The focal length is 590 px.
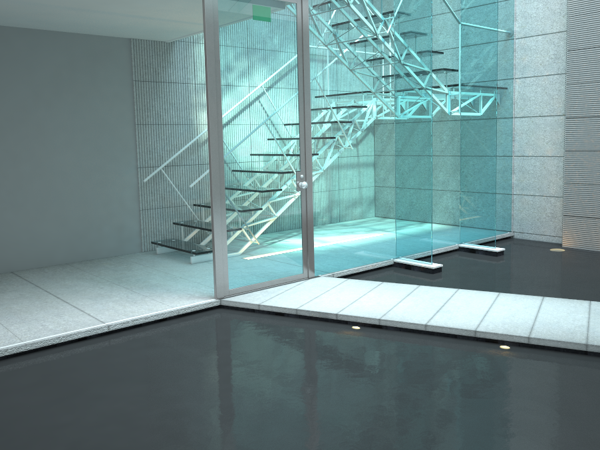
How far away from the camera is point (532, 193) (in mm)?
6044

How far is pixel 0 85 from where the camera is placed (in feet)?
15.6

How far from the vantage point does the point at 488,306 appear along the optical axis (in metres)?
3.60

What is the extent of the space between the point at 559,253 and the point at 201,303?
3400 mm

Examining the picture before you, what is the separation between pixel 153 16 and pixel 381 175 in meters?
2.19

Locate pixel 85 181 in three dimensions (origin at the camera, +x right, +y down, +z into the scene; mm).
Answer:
(-1910, -386, 5272)

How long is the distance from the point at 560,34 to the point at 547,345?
382 centimetres

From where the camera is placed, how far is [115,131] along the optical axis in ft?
17.7

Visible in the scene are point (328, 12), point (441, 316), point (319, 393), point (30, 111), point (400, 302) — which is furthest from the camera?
point (30, 111)

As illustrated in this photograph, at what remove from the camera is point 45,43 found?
493 centimetres

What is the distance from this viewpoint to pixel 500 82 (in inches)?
232

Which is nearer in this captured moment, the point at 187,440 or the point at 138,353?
the point at 187,440

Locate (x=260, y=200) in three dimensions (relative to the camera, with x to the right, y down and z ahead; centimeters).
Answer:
(-27, -17, 408)

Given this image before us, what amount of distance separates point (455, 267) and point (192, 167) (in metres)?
2.75

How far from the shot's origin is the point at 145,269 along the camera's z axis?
491cm

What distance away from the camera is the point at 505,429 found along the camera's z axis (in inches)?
87.6

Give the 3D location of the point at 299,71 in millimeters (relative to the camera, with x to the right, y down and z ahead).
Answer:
(-2, -1103, 4193)

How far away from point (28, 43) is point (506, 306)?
13.8ft

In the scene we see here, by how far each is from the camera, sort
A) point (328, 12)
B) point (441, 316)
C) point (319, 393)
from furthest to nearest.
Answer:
point (328, 12) → point (441, 316) → point (319, 393)

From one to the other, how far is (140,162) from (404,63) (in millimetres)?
2603

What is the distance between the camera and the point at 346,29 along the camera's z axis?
14.6ft

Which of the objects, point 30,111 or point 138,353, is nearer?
point 138,353
